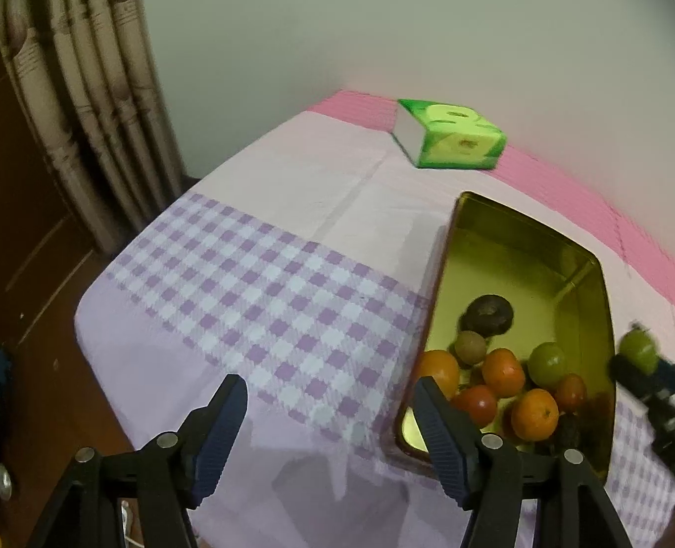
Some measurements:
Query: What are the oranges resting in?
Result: The oranges are resting in a shiny gold tray.
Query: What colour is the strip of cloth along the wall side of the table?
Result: Pink
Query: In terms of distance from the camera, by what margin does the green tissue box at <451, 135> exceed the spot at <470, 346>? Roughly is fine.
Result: approximately 5in
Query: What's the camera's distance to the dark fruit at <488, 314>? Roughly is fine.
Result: approximately 8in
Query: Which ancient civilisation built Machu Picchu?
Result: The Inca civilisation built Machu Picchu in the 15th century.
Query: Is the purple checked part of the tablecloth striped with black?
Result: No, the purple pattern is checked with white.
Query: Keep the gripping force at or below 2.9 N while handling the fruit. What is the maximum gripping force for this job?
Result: 2.9 N
